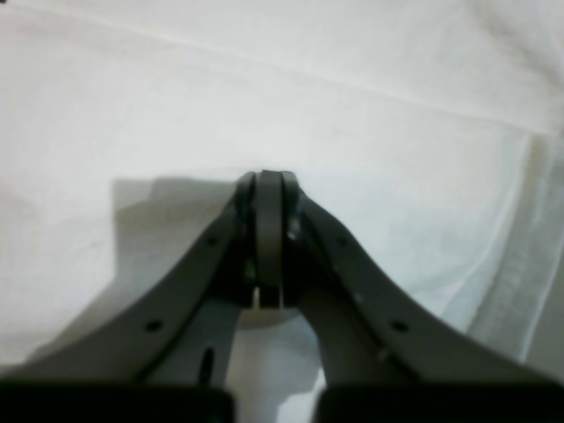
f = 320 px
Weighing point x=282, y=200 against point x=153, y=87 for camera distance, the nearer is point x=282, y=200.
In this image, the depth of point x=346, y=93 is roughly 5.1 in.
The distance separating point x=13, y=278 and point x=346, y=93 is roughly 5.6 in.
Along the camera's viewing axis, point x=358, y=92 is 5.1 in out.
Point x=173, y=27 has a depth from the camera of 4.5 in.
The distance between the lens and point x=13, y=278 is 4.6 in.
